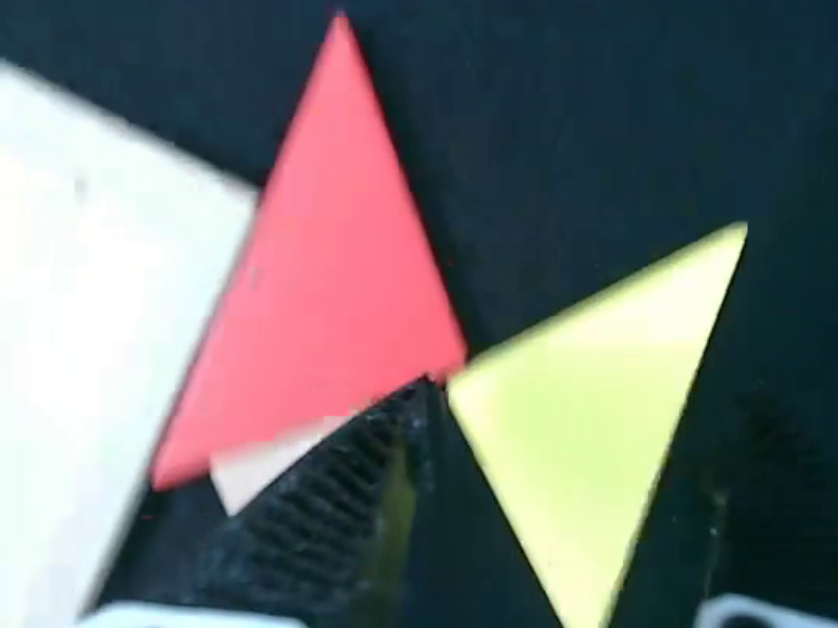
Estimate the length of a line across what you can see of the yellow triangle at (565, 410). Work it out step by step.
Real span ≈ 4.7 cm
Endpoints: (460, 372), (668, 447)
Span in pixels = √((668 − 460)² + (447 − 372)²) = 221 px
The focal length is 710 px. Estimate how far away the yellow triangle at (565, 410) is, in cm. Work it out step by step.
Depth = focal length × real span / span in pixels = 710 × 4.7 / 221 = 15.1 cm
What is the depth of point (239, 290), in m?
0.139
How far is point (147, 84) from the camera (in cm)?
13.5
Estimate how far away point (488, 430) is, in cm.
15.0
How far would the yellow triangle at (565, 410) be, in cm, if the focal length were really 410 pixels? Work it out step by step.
Depth = focal length × real span / span in pixels = 410 × 4.7 / 221 = 8.7 cm
